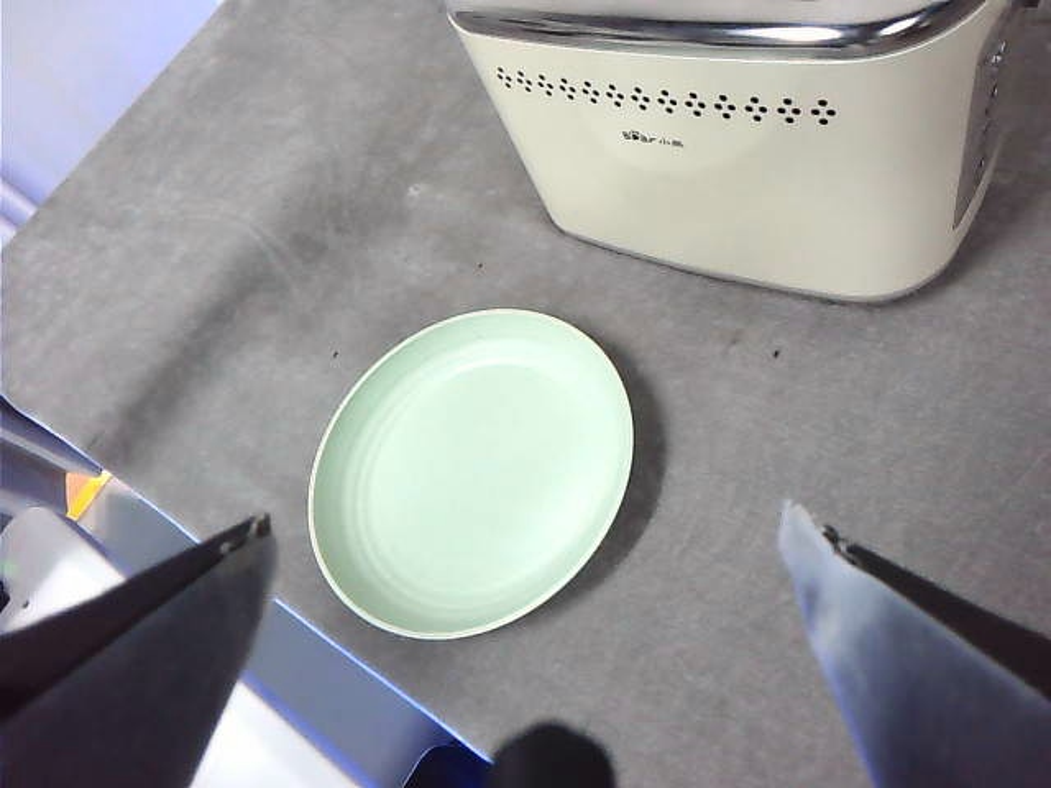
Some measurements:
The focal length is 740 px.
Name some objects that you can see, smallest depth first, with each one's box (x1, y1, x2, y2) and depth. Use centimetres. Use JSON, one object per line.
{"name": "cream toaster", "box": [448, 0, 1023, 300], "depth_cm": 30.3}
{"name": "light green plate", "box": [309, 310, 632, 639], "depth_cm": 43.6}

